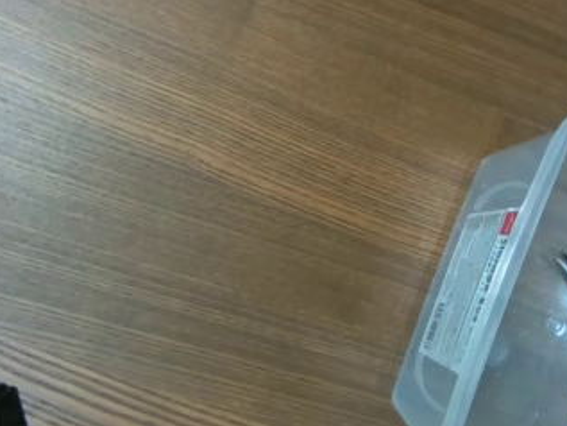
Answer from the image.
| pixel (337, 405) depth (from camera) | 33 cm |
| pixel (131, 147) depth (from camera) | 32 cm |
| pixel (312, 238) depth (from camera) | 33 cm |
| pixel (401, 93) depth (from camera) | 34 cm |
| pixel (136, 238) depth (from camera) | 32 cm |
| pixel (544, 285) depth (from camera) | 35 cm |
